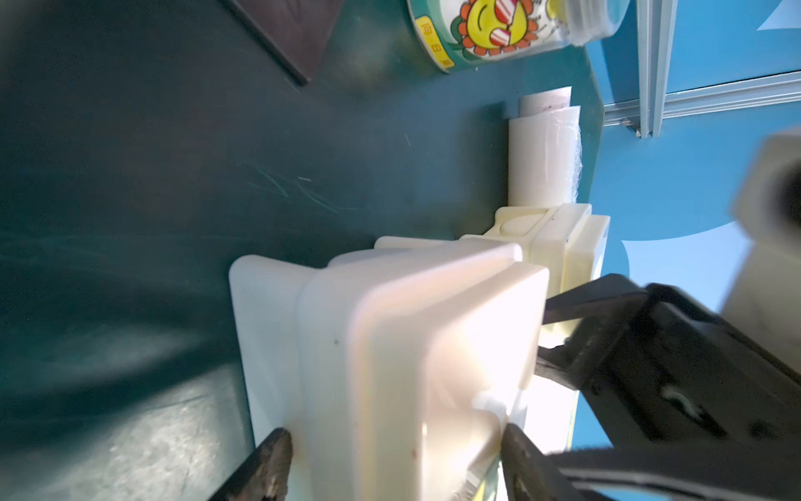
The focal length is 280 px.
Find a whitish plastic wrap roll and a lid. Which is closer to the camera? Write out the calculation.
Whitish plastic wrap roll: at (543, 134), depth ≈ 21.6 cm
Lid: at (593, 19), depth ≈ 11.1 cm
Depths: 11.1 < 21.6
Closer: lid
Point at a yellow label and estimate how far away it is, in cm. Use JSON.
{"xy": [426, 30], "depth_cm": 14.0}
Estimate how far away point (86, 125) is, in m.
0.07
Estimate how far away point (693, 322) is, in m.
0.12
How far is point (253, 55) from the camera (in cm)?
9.4
